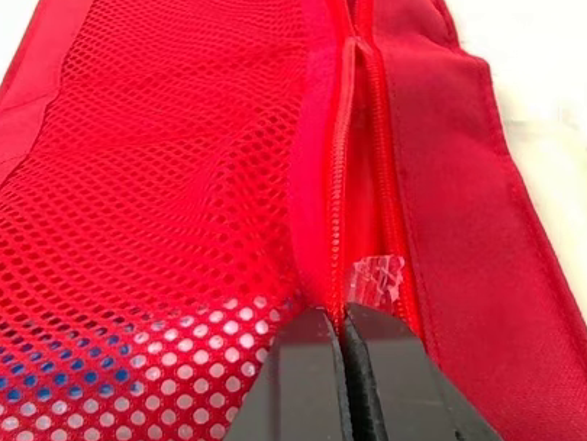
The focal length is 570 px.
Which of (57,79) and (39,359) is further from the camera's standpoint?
(57,79)

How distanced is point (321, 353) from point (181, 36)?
0.149 metres

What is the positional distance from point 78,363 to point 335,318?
1.89 inches

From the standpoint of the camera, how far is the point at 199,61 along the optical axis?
0.185m

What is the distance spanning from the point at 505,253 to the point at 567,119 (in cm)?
5.7

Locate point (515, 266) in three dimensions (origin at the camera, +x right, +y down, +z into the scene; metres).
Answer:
(0.050, 0.010, 0.127)

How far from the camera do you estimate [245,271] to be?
4.41 inches

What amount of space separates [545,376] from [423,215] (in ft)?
0.144

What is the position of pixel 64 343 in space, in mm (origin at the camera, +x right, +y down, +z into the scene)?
(-44, 23, 106)

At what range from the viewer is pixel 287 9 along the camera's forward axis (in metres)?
0.191

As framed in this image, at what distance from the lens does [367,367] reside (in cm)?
7.4

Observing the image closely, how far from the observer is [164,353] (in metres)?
0.102

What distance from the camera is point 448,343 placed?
0.113m

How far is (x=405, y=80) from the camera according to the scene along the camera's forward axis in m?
0.164

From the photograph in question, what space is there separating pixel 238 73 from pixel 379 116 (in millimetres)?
49

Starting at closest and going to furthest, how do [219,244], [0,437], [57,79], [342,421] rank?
1. [342,421]
2. [0,437]
3. [219,244]
4. [57,79]

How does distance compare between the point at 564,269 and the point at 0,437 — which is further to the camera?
the point at 564,269

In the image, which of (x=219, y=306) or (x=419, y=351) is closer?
(x=419, y=351)

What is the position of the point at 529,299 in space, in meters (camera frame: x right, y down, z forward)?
(0.051, 0.017, 0.122)

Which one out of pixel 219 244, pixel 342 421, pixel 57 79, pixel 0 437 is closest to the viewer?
pixel 342 421

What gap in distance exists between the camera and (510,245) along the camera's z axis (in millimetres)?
131

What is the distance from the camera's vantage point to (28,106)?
186 millimetres

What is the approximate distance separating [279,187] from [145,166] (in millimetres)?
41
